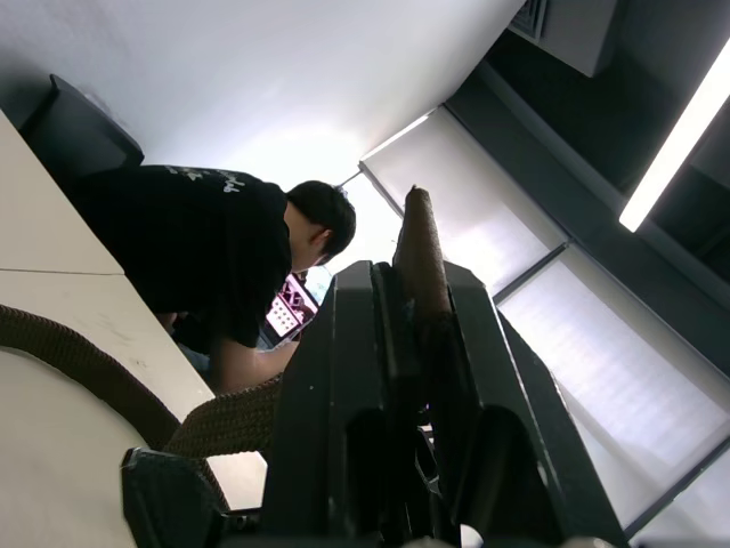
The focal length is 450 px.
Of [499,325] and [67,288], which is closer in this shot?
[499,325]

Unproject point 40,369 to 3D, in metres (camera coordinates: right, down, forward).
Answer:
(-0.216, 0.064, 0.294)

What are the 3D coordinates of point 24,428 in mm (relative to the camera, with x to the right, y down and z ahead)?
(-197, 90, 256)

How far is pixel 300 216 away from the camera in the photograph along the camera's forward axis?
3.786 feet

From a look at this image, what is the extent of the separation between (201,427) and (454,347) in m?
0.08

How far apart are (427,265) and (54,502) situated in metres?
0.28

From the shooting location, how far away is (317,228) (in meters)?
1.16

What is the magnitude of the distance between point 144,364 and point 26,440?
18.0 cm

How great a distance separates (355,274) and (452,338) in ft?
0.08

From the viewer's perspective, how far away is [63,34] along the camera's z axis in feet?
3.39

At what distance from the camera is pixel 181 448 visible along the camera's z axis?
11.1 cm

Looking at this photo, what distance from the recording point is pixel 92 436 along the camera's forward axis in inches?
11.88

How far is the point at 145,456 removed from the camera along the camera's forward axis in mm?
79

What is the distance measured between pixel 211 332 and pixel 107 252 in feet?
1.47

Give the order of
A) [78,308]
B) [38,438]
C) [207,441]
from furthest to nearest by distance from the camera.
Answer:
[78,308]
[38,438]
[207,441]

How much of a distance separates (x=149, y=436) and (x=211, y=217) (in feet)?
2.16

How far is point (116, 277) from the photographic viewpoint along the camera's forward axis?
50.7 cm

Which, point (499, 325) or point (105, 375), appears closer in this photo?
point (499, 325)

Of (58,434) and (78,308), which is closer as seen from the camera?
(58,434)

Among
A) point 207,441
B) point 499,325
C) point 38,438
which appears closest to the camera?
point 499,325

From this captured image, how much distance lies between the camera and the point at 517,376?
62 mm

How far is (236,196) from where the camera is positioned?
0.99m

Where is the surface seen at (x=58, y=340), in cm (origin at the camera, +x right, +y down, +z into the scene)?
(-21.4, 4.8, 31.0)
